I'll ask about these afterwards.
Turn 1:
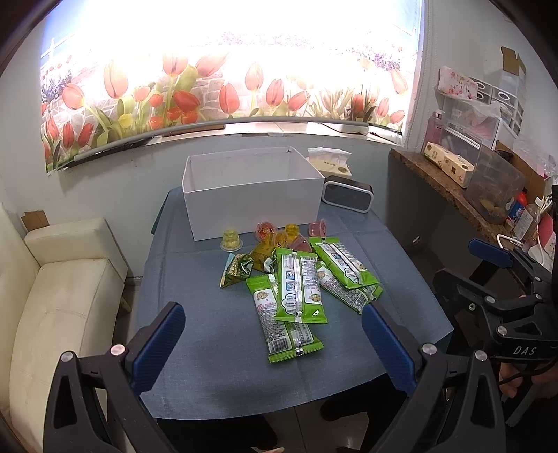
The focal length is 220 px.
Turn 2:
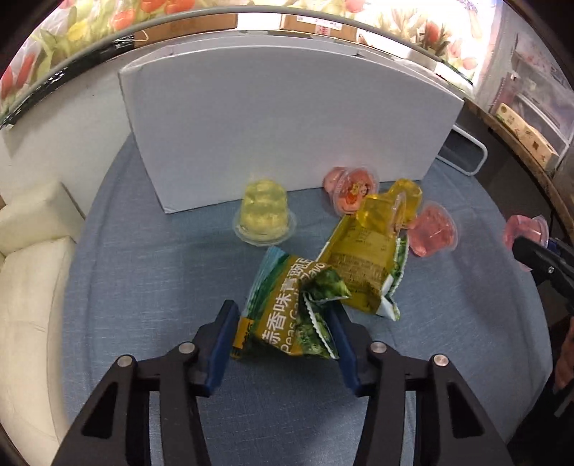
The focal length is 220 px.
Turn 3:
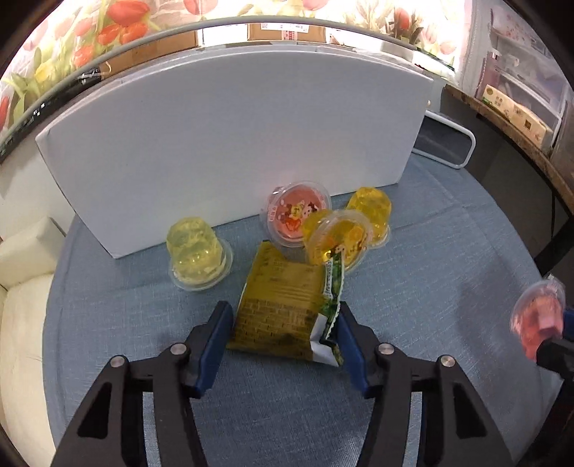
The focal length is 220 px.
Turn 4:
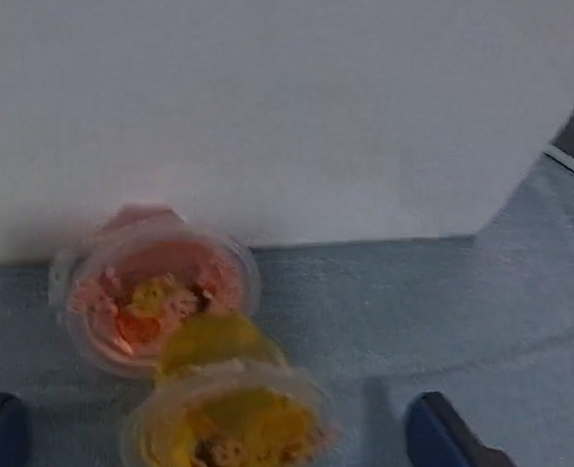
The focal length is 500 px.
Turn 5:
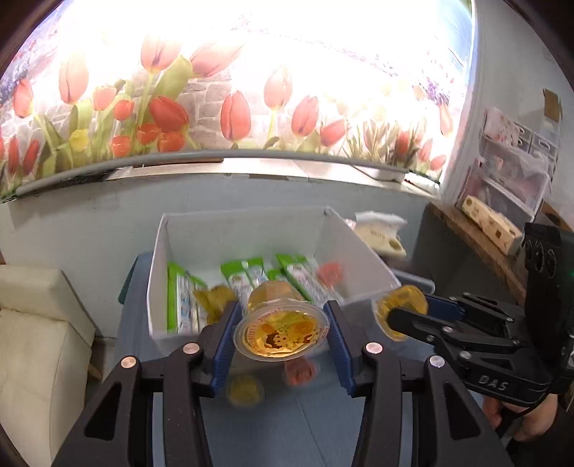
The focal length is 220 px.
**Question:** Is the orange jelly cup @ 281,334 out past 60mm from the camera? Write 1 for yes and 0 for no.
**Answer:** 1

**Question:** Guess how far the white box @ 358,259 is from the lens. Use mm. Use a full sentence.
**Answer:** The white box @ 358,259 has a depth from the camera of 327mm.

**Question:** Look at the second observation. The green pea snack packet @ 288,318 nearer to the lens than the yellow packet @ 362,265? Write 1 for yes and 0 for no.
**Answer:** 1

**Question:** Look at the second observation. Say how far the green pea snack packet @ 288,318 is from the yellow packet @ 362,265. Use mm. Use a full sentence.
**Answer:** The distance separating the green pea snack packet @ 288,318 and the yellow packet @ 362,265 is roughly 59mm.

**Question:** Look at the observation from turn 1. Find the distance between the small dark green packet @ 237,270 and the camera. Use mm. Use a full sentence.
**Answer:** The camera is separated from the small dark green packet @ 237,270 by 352mm.

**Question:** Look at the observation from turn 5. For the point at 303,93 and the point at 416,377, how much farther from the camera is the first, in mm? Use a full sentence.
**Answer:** The depth of the point at 303,93 exceeds that of the point at 416,377 by 301mm.

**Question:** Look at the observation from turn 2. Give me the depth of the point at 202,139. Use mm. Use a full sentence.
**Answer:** The camera's distance to the point at 202,139 comes out to 119mm.

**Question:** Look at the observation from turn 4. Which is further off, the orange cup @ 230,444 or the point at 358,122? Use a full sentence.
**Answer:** As for the orange cup @ 230,444 and the point at 358,122, the farther away is the point at 358,122.

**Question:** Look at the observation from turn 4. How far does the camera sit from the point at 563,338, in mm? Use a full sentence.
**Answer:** The camera depth at the point at 563,338 is 177mm.

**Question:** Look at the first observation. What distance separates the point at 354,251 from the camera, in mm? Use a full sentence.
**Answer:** The point at 354,251 sits 440mm from the camera.

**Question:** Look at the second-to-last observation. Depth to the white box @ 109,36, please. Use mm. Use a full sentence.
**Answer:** From where the picture was taken, the white box @ 109,36 is about 86mm away.

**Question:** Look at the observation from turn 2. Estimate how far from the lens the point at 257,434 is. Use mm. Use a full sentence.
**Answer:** The point at 257,434 is at a depth of 89mm.

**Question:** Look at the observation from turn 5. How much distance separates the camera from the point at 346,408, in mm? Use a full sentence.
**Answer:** By my estimate, the point at 346,408 is 222mm from the camera.

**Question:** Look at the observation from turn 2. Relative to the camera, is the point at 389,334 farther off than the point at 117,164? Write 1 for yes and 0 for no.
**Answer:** 0

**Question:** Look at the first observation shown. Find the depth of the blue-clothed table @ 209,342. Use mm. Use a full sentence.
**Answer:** In camera coordinates, the blue-clothed table @ 209,342 has a depth of 283mm.

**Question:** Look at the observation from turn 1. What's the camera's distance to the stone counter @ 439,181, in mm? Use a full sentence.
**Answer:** The range from the camera to the stone counter @ 439,181 is 544mm.

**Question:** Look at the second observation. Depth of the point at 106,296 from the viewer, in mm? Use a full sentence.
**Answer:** The estimated depth of the point at 106,296 from the camera is 118mm.

